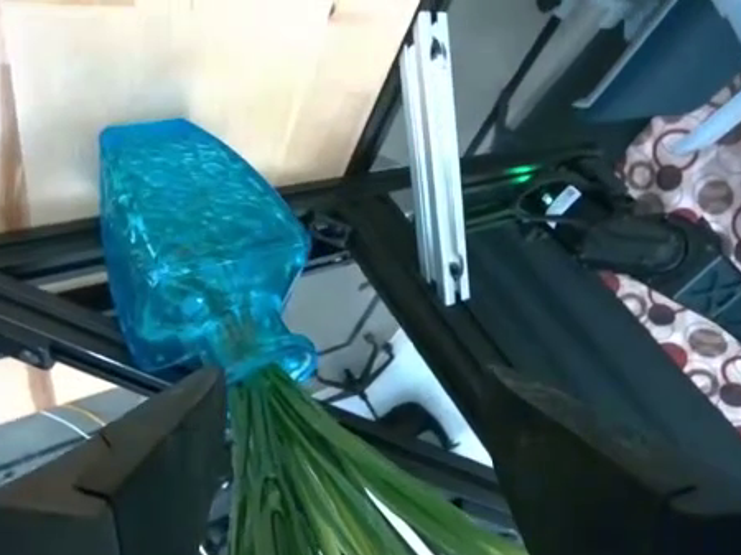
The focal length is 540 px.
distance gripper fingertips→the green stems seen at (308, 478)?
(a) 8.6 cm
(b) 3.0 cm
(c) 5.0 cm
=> (c) 5.0 cm
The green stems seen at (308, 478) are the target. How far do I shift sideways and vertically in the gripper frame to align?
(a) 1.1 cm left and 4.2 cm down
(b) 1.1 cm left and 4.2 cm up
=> (a) 1.1 cm left and 4.2 cm down
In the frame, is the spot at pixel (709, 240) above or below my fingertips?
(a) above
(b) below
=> (a) above
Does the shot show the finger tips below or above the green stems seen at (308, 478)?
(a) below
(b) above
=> (b) above
